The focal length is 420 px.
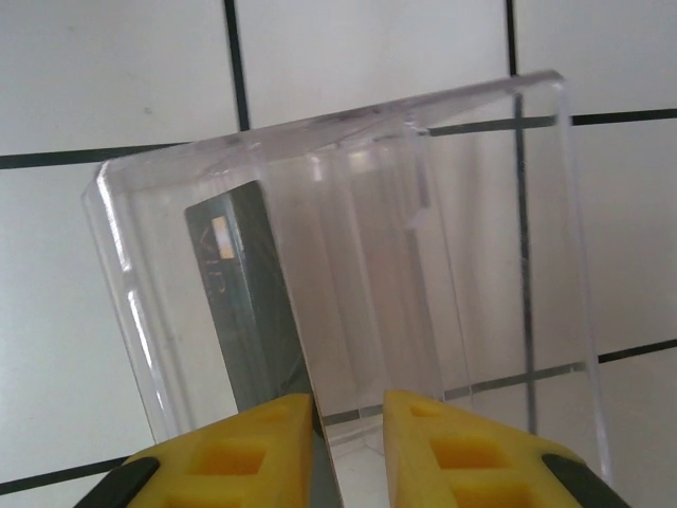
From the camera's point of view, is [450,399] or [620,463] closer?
[450,399]

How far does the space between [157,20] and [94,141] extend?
0.135 ft

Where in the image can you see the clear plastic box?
(508, 266)

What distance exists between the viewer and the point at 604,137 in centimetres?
16.5

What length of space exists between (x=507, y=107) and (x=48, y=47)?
15.1cm

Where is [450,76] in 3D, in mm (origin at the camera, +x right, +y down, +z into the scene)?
(40, -65, 148)

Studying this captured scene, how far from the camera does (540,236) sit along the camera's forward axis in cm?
16.3

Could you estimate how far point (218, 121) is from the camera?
133mm

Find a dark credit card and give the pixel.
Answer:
[249, 307]

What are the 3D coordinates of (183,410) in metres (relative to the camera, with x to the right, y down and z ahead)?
(-0.052, 0.051, 0.139)

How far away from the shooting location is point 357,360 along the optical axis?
14.7 centimetres

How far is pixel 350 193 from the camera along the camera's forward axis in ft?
0.46

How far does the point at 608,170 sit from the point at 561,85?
4.0 cm

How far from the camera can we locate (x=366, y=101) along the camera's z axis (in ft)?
0.47

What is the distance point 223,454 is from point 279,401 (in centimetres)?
1.5

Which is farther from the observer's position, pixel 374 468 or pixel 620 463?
pixel 620 463

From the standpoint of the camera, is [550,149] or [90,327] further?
[550,149]

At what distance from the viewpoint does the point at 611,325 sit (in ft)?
0.58

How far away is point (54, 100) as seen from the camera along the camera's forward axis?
122 mm
